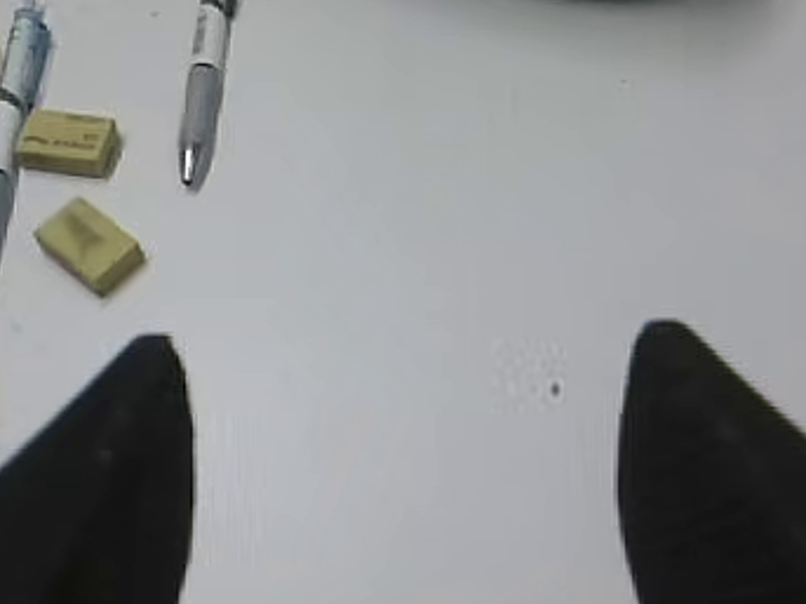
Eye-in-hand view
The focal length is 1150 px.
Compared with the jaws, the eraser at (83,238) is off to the left.
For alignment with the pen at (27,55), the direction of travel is left.
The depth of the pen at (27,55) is forty-five centimetres.
